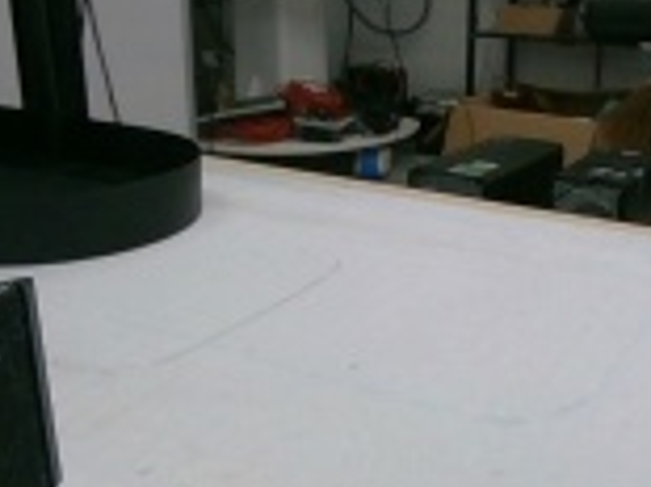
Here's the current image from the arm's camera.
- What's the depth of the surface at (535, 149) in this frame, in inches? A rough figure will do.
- 76 in
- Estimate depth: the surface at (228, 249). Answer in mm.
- 421 mm
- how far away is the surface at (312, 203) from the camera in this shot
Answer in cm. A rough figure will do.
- 49 cm
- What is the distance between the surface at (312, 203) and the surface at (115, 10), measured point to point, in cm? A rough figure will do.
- 210 cm
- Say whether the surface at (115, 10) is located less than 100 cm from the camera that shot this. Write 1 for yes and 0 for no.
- 0
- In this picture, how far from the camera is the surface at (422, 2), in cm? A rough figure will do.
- 349 cm
